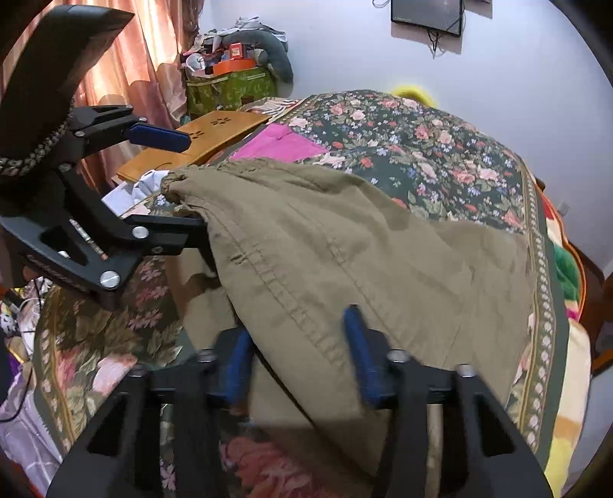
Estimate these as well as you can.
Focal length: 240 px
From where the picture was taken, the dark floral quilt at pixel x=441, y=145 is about 49.1 cm away.
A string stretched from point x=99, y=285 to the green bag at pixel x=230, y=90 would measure 162.6 cm.
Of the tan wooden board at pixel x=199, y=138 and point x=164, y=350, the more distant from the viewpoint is the tan wooden board at pixel x=199, y=138.
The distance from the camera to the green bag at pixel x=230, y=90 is 121.9 cm.
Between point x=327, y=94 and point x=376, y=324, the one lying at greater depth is point x=327, y=94.
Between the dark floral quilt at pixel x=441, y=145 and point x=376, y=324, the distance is 58.6 cm.
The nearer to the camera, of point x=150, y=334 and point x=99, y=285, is point x=99, y=285.
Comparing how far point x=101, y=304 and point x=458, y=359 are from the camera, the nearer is point x=101, y=304.
